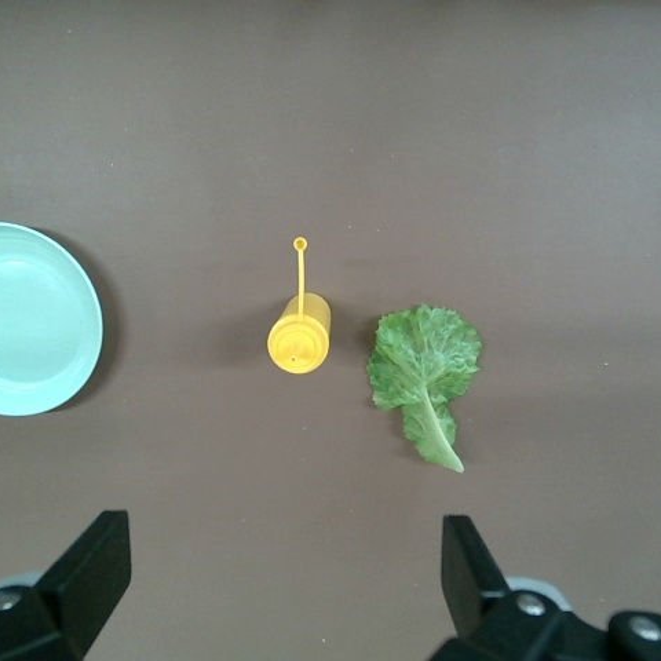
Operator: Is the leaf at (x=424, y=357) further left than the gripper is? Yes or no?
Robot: No
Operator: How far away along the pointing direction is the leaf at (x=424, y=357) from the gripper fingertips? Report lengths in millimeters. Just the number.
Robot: 376
